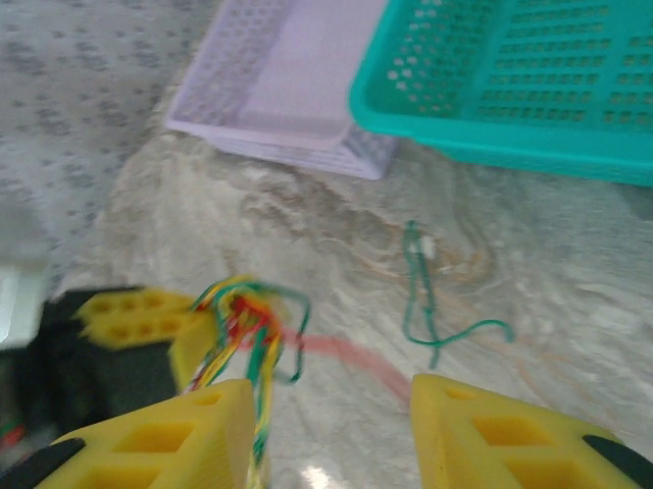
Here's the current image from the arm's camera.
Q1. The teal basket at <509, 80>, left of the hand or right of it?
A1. Right

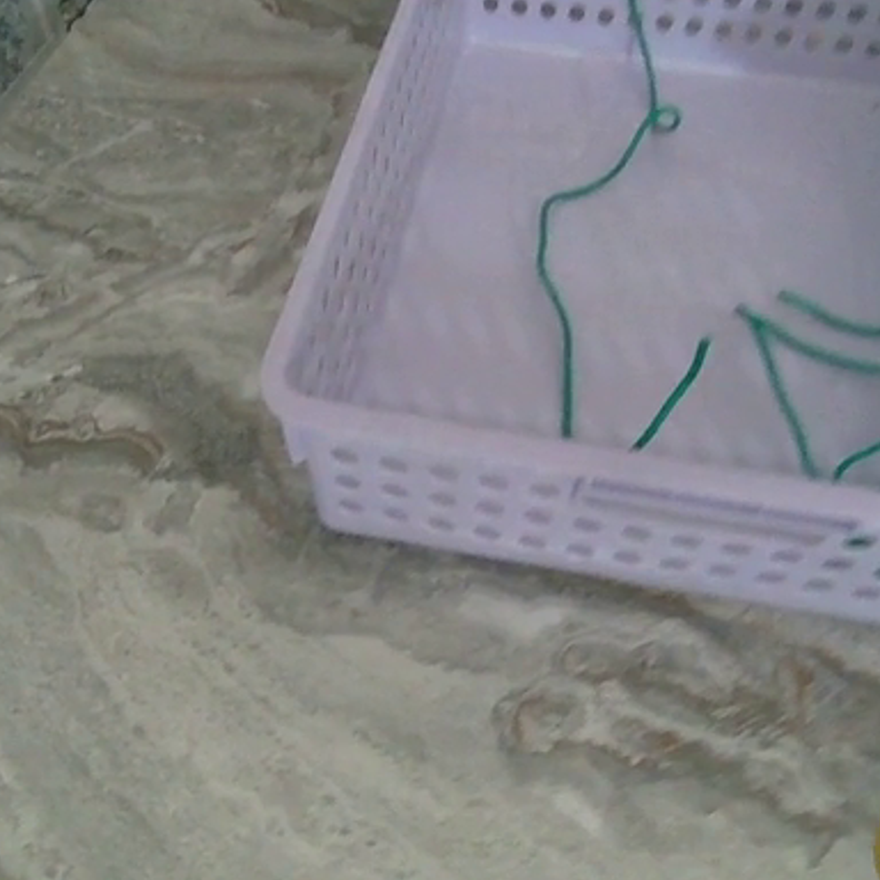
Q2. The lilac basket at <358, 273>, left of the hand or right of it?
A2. Left

